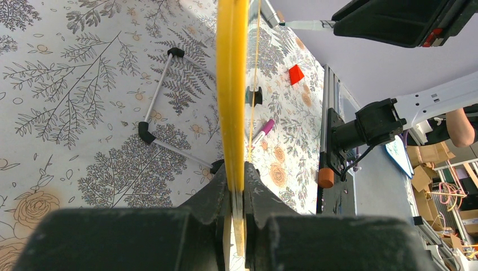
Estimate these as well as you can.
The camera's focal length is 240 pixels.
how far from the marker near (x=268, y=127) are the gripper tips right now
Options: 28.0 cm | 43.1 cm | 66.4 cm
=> 28.0 cm
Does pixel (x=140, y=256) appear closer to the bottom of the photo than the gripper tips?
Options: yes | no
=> yes
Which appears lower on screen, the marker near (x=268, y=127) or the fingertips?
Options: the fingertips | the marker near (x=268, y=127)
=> the fingertips
